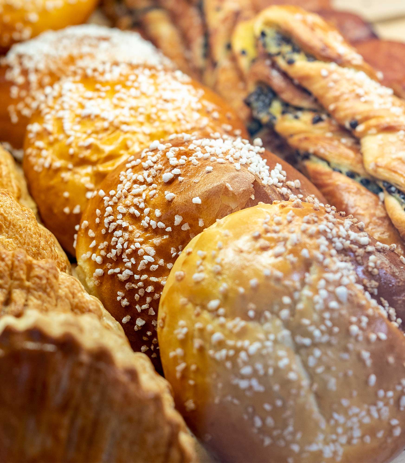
the baked bread roll at column 168, row 219 distance from lens: 25.1 centimeters
